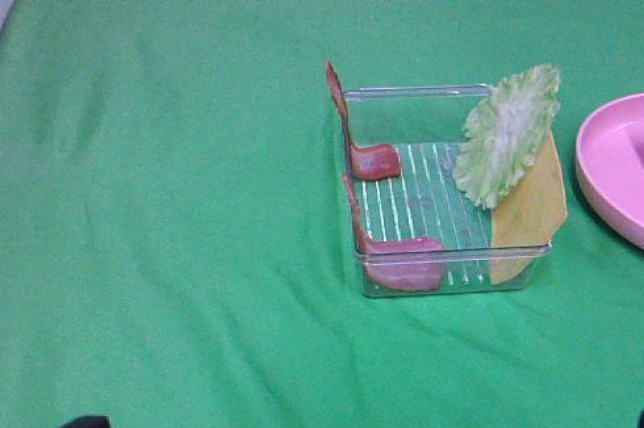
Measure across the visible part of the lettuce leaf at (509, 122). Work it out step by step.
Physical size: about 11.6 cm
Edge pixels: (468, 199), (542, 63)
Size in pixels = sqrt((542 - 468)^2 + (199 - 63)^2) = 155 px
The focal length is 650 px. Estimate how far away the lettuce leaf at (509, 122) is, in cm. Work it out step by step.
Distance from the camera = focal length * physical size / size in pixels = 650 * 11.6 / 155 = 48.6 cm
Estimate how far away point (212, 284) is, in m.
0.461
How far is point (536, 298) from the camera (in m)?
0.464
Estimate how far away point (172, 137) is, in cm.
56.4
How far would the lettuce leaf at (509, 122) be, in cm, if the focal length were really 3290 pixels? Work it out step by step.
Distance from the camera = focal length * physical size / size in pixels = 3290 * 11.6 / 155 = 246.2 cm
